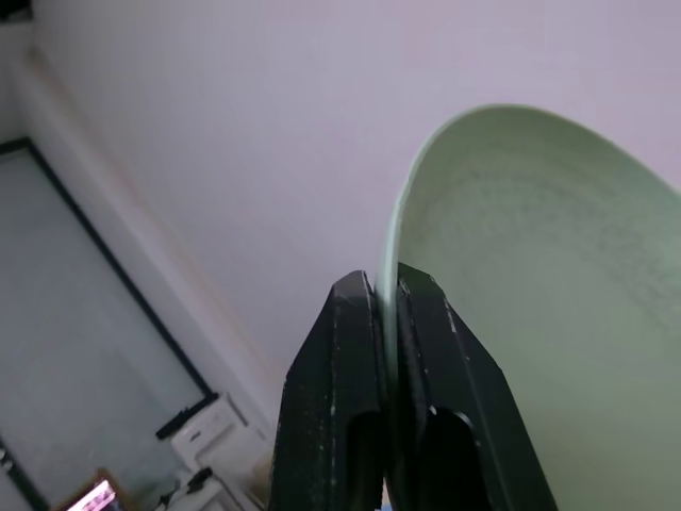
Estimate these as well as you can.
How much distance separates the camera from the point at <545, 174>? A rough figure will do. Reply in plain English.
The photo places the point at <545, 174> at a depth of 16 cm.
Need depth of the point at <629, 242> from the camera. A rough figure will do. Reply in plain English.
The point at <629, 242> appears at a camera distance of 18 cm.
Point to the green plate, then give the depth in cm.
<531, 310>, 15 cm
